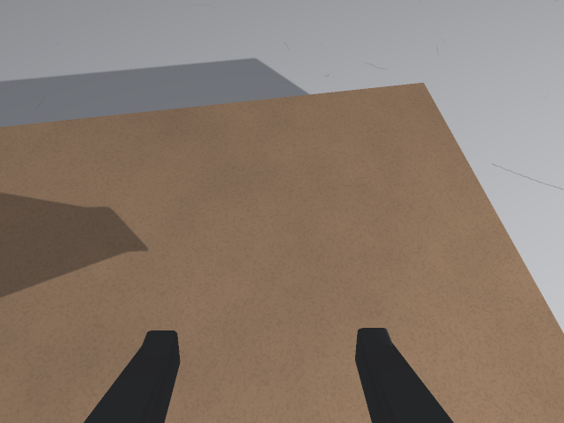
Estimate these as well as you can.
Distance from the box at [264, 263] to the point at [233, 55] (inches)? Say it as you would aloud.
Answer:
Eight inches.
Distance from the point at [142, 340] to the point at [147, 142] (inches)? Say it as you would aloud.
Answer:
Three inches.
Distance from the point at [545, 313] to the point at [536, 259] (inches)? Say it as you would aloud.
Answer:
Three inches.
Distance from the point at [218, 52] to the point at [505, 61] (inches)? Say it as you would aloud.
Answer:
Eight inches.
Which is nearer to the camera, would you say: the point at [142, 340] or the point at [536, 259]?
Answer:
The point at [142, 340].
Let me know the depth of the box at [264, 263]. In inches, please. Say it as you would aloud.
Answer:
Six inches.
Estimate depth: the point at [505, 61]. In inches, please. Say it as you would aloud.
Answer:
Thirteen inches.
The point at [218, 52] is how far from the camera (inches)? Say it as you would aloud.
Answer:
Twelve inches.
